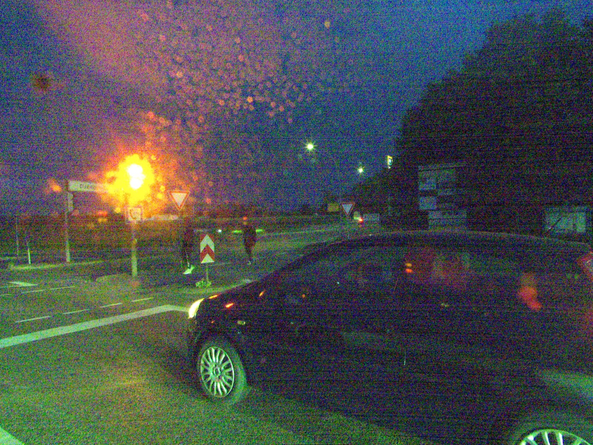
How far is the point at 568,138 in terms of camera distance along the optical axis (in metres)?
19.9

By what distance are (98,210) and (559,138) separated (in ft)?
78.3

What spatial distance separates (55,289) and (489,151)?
69.4 feet

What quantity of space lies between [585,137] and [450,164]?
7.34 meters

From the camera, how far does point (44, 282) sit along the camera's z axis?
38.1ft

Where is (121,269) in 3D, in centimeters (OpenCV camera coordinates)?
(-692, 180, 1482)

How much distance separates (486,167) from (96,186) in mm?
20633

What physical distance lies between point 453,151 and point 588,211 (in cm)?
879

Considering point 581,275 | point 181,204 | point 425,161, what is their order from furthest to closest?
point 425,161, point 181,204, point 581,275

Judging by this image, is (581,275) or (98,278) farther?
(98,278)

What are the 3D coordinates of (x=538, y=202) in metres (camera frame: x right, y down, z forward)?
(11.94, -0.95, 17.25)

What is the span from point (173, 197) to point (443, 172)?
18.1 metres

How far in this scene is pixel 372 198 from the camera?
53087 millimetres

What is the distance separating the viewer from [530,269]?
6.77 feet

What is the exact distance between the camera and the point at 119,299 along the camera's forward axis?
827cm

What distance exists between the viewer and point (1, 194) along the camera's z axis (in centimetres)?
2230

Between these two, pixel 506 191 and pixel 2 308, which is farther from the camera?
pixel 506 191

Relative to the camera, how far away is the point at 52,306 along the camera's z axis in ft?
25.0

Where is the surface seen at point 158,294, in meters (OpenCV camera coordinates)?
(-3.33, 1.68, 9.02)

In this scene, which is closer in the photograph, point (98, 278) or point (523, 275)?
point (523, 275)

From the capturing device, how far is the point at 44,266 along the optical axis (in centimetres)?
1639

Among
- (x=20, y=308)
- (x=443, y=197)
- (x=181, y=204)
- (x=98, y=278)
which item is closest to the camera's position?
(x=20, y=308)

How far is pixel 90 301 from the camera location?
8240mm
